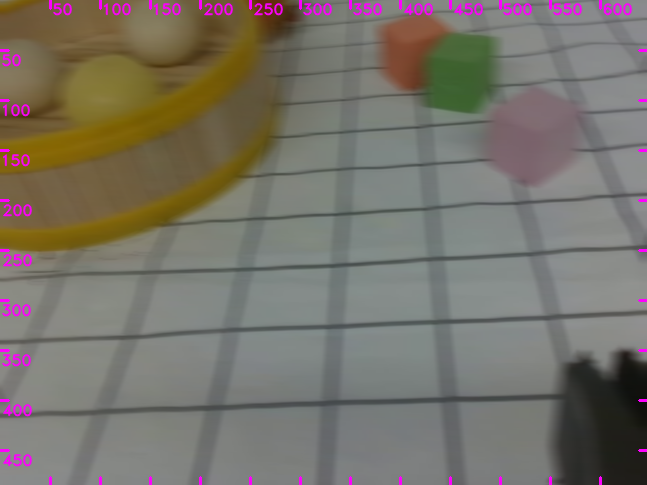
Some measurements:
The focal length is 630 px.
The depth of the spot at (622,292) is 27.3 cm.
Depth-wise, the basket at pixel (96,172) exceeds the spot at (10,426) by 4.3 cm.
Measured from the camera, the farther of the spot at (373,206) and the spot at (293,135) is the spot at (293,135).
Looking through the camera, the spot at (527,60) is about 43.3 cm away.
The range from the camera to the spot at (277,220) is 34.7 cm.
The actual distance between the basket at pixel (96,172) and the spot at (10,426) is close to 12.4 cm.
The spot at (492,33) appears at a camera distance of 46.9 cm.
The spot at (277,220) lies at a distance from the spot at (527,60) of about 21.8 cm.
